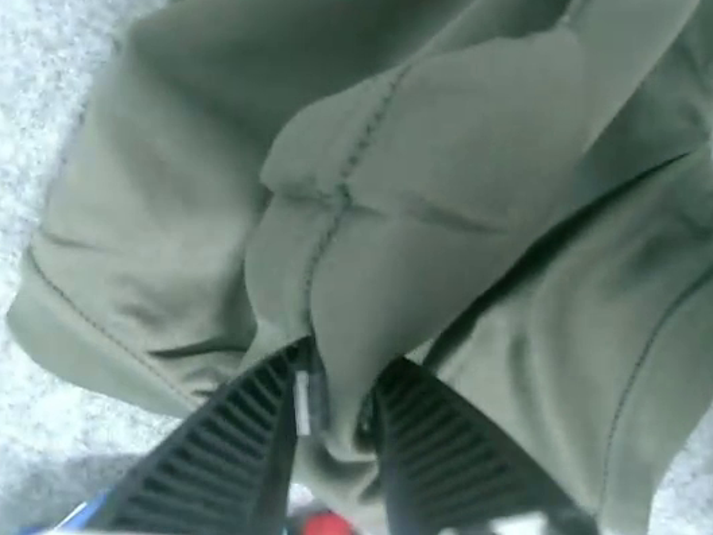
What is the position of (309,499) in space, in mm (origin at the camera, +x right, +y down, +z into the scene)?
(-17, 83, 223)

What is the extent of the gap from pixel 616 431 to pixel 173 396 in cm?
13.3

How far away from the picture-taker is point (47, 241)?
176 millimetres

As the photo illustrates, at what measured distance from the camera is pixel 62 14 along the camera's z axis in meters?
0.17

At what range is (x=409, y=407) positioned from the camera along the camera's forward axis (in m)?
0.11

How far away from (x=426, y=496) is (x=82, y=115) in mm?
144

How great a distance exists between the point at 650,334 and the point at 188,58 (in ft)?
0.48

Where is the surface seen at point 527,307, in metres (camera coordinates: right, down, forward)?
(0.048, 0.011, 0.171)

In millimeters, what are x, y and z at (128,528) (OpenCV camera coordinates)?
(-29, 33, 79)

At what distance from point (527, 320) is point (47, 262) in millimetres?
137

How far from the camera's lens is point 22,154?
7.16 inches

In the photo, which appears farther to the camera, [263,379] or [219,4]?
[219,4]

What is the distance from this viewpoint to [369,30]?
150 millimetres

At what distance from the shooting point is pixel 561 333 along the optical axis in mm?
173

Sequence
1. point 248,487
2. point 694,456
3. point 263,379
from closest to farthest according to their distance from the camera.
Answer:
point 248,487
point 263,379
point 694,456

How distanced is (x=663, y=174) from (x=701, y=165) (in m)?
0.01

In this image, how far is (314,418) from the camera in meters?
0.12

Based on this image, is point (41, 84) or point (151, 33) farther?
point (41, 84)

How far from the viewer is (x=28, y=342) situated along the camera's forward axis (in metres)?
0.20

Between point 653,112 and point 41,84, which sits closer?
point 653,112

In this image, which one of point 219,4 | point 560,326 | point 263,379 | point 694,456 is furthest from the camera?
point 694,456

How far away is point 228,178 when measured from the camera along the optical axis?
0.530 feet

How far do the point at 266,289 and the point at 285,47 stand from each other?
61 mm
